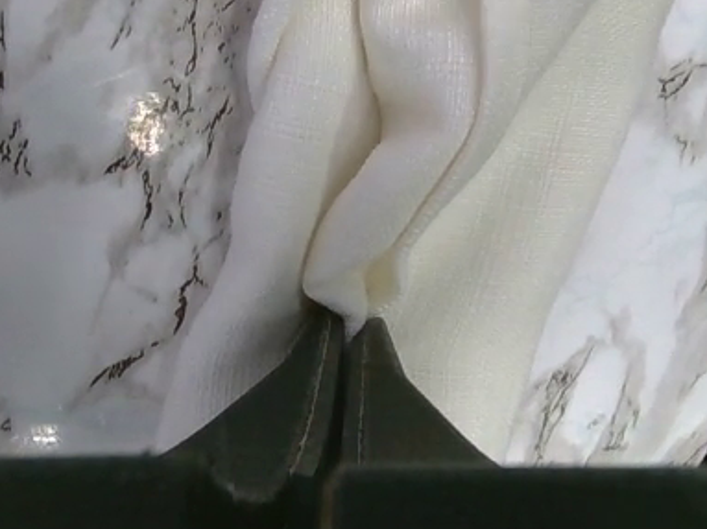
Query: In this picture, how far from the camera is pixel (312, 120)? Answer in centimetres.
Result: 11.8 cm
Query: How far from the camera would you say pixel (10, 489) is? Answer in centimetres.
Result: 3.4 cm
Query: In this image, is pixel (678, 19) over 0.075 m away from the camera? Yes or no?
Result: Yes
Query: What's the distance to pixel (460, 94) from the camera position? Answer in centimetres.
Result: 11.4 cm
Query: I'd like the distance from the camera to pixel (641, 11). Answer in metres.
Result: 0.132 m
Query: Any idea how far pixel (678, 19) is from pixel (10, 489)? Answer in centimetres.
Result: 18.9 cm
